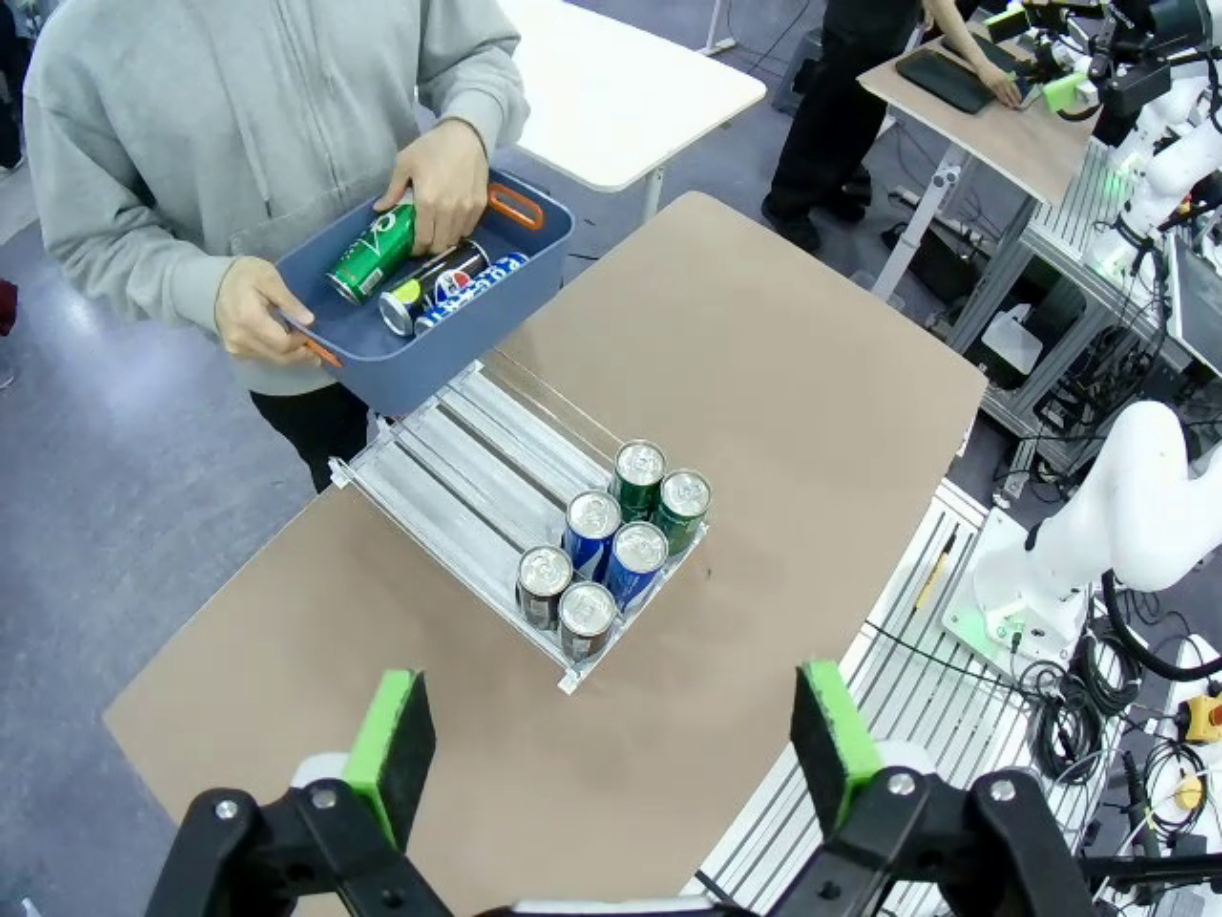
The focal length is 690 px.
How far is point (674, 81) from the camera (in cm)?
132.8
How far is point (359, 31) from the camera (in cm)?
57.2
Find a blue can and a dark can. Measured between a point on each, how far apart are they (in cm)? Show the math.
Blue can: pixel (592, 520), depth: about 64.2 cm
Dark can: pixel (545, 568), depth: about 63.2 cm
Offset across the image: about 6.2 cm
Depth offset = 64.2 - 63.2 = 1.0 cm
Distance = sqrt(offset across the image^2 + depth offset^2) = sqrt(6.2^2 + 1.0^2) = 6.3 cm
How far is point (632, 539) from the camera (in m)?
0.635
